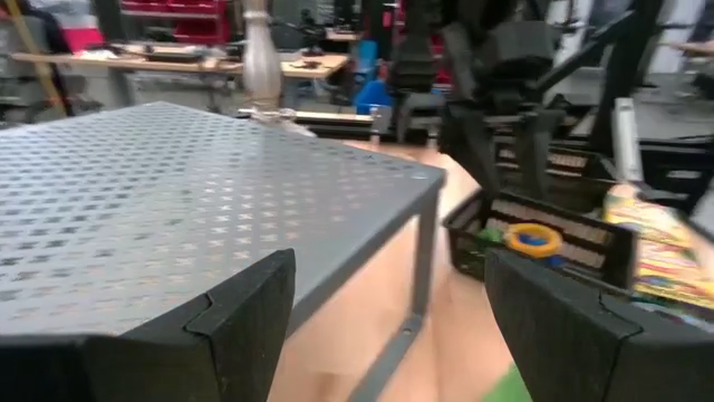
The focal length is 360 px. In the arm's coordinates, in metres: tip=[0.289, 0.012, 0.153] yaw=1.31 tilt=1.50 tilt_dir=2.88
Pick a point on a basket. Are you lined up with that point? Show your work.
Basket: pixel (598, 252)
Going straight down, the gripper lands at: (390, 328)
Gap right in the picture ≈ 0.227 m
Gap up in the picture ≈ 0.214 m
Picture right, in the arm's axes = (cos(yaw), sin(yaw)) = (cos(1.31), sin(1.31)) = (0.258, 0.966)
Picture up, in the arm's axes = (-sin(yaw), cos(yaw)) = (-0.966, 0.258)
Move = gap right * picture right + gap up * picture up = 0.227 * (0.258, 0.966) + 0.214 * (-0.966, 0.258) = (-0.148, 0.274) m
Goal = tip + move = (0.289, 0.012) + (-0.148, 0.274) = (0.141, 0.286) m
Distance to move = sqrt((-0.148)^2 + 0.274^2) = 0.311 m
Lined up (within 0.02 m)? 0.311 >= 0.02, so no
